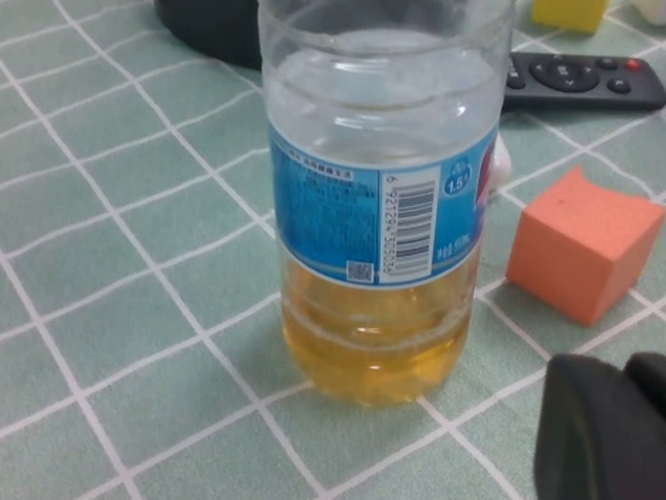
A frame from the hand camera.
Find the distance between the yellow-liquid bottle seen at column 378, row 169 and the camera. Answer in a sentence.
It's roughly 20.9 cm from the lens.
Find the distance between the spot at column 425, row 465 and the camera. Answer in a sentence.
It's roughly 26.8 cm from the lens.
Find the distance between the spot at column 51, row 395 and the camera. Answer in a sentence.
It's roughly 28.5 cm from the lens.
Find the distance between the spot at column 406, row 237 and the camera. Answer in a sentence.
It's roughly 22.6 cm from the lens.
